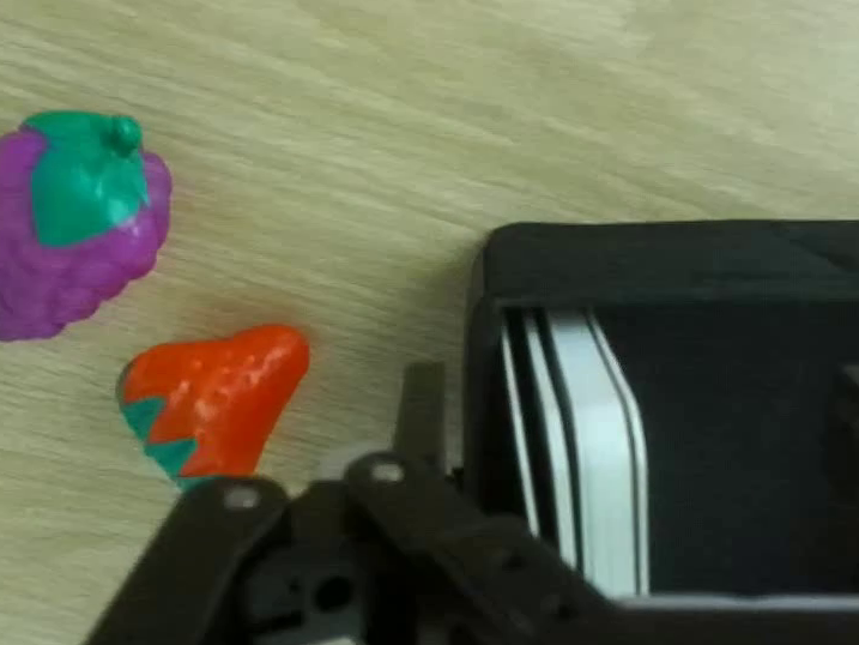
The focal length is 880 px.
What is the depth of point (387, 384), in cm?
26.2
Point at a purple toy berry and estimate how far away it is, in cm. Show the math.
Location: (65, 197)
Edge pixels: (0, 138), (108, 297)
Size in pixels = sqrt((108 - 0)**2 + (297 - 138)**2) = 192 px
Actual size ~ 4.4 cm
Depth = focal length * actual size / size in pixels = 880 * 4.4 / 192 = 20.2 cm
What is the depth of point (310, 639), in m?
0.117
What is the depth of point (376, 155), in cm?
24.1
